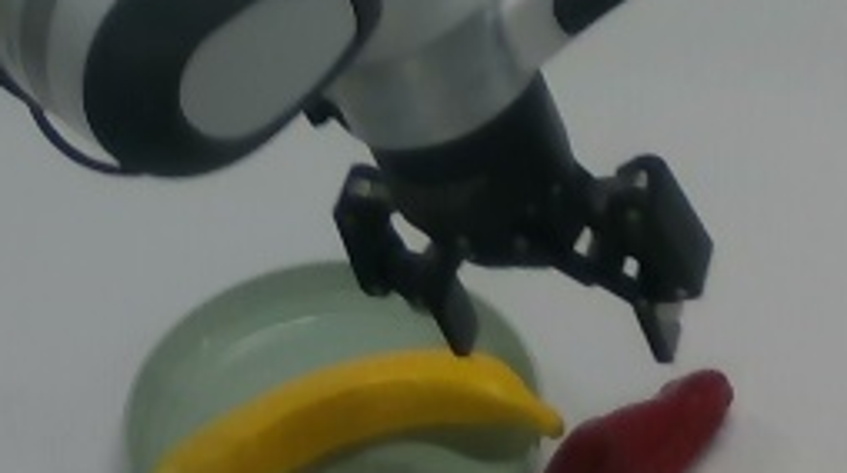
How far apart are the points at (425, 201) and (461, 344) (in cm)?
13.2
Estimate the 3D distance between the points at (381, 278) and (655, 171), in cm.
13.8
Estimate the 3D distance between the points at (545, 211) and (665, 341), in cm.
8.8
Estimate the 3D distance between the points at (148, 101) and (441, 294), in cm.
27.1
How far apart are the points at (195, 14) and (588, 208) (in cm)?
23.0
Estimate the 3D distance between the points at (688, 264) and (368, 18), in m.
0.201
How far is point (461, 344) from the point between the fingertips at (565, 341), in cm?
4.5
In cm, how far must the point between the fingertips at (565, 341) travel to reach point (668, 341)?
5.2
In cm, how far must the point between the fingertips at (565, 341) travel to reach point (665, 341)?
5.2
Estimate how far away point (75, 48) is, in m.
0.667
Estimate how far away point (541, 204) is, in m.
0.805
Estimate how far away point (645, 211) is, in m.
0.784
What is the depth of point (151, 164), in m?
0.682
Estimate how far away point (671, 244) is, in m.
0.794
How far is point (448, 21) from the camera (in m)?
0.729
